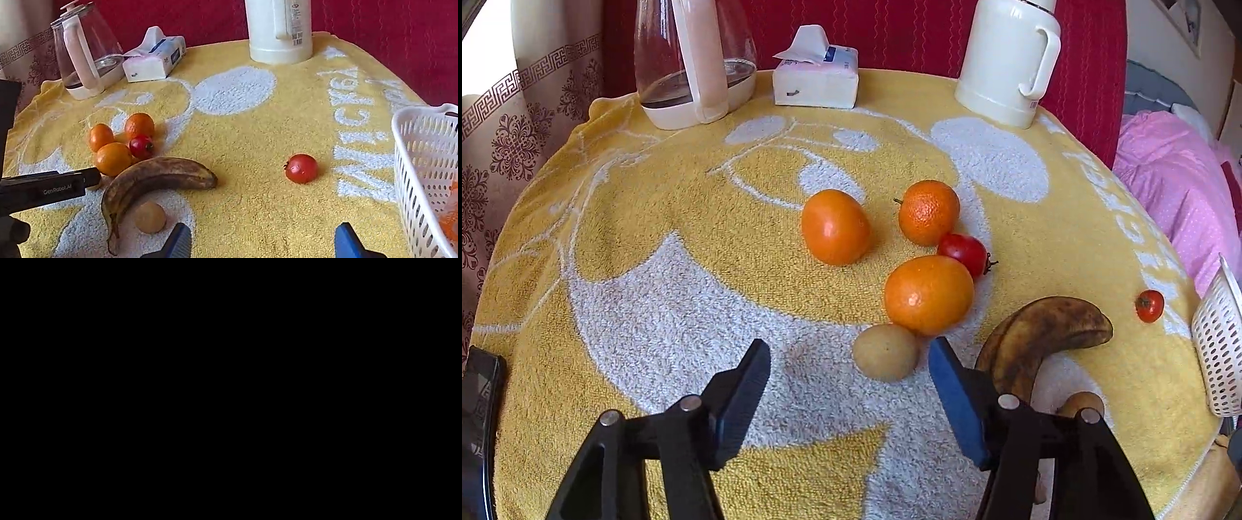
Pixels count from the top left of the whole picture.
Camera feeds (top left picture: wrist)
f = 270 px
The nearer to the camera, of the white basket at pixel (x=431, y=144) and the banana at pixel (x=151, y=179), is the white basket.
In camera coordinates, the lone tomato at pixel (x=301, y=168) has a depth of 23.7 centimeters.
A straight line from the banana at pixel (x=151, y=179) to the white basket at pixel (x=431, y=144) would be 26.1 centimeters long.
